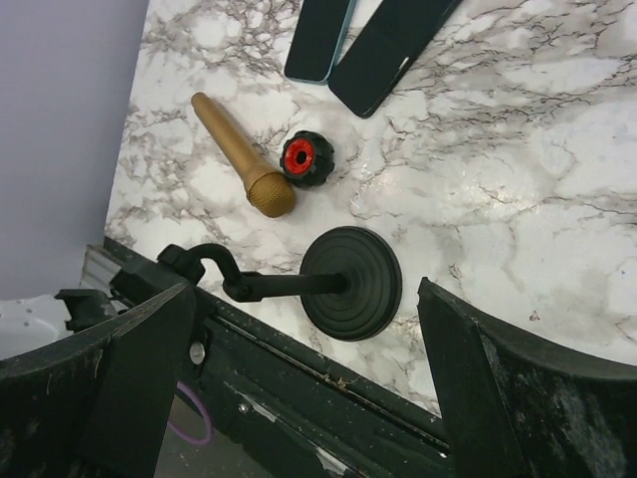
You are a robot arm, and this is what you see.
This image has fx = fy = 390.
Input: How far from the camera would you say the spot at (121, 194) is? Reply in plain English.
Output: The spot at (121, 194) lies at roughly 67.3 centimeters from the camera.
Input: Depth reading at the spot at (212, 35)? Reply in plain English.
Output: The image puts the spot at (212, 35) at a depth of 55.1 centimeters.
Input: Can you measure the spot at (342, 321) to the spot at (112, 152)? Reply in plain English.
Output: distance from the spot at (342, 321) to the spot at (112, 152) is roughly 58.5 centimeters
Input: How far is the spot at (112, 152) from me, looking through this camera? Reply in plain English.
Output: The distance from the camera to the spot at (112, 152) is 72.0 centimeters.
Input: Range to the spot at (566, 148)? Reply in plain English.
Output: The camera sees the spot at (566, 148) at a depth of 28.8 centimeters.
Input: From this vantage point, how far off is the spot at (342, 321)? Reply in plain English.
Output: The depth of the spot at (342, 321) is 37.5 centimeters.
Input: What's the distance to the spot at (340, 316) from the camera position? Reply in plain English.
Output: The spot at (340, 316) appears at a camera distance of 37.7 centimeters.
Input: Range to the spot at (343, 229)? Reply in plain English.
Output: Seen from the camera, the spot at (343, 229) lies at a depth of 38.6 centimeters.
